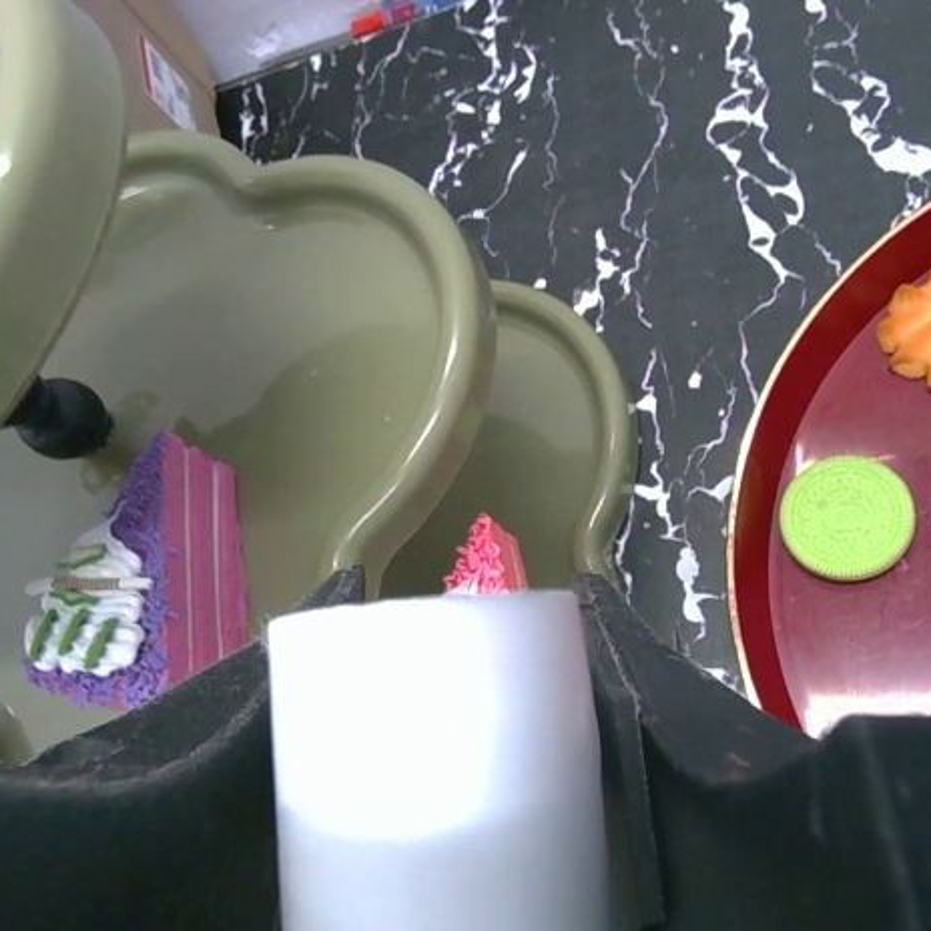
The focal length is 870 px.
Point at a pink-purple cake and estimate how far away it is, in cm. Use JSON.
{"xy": [139, 621], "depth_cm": 20.5}
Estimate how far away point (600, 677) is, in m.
0.102
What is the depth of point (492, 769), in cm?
8.4
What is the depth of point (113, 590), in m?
0.208
